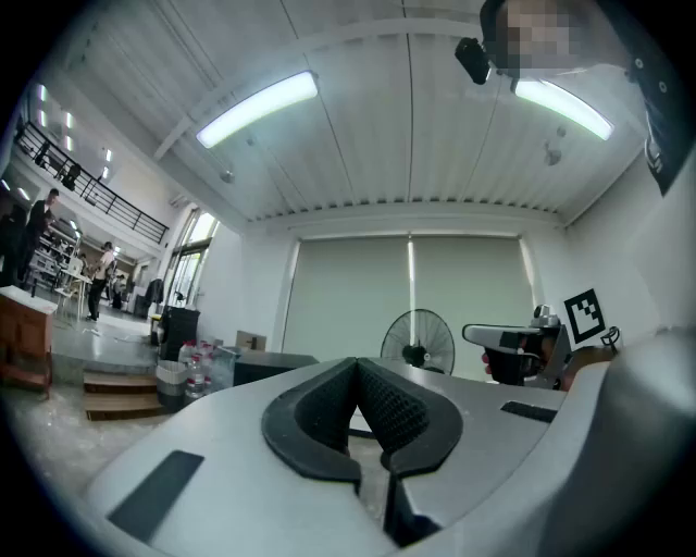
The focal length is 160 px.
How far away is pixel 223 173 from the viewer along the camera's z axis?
1.252 metres

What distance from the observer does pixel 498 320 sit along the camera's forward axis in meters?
1.612

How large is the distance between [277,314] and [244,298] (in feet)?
2.387

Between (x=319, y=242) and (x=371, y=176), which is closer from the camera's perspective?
(x=371, y=176)

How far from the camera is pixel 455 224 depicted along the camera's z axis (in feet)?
6.364

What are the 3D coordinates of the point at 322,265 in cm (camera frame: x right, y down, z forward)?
(-41.9, -15.8, 239.4)

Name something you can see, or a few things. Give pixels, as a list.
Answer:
- fan [419,339]

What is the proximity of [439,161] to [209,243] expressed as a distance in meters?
5.187

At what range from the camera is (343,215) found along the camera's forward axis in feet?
7.319

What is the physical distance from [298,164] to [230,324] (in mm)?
2526

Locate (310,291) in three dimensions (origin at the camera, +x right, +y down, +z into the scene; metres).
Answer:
(-0.580, 0.207, 2.313)

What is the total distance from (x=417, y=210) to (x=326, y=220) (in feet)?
4.122

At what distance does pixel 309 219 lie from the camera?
2.366 m

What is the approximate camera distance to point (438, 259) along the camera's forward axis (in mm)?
2032

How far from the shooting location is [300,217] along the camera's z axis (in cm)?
242.0

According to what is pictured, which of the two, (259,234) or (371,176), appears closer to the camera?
(371,176)

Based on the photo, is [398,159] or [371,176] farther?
[371,176]

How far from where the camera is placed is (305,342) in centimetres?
210.8
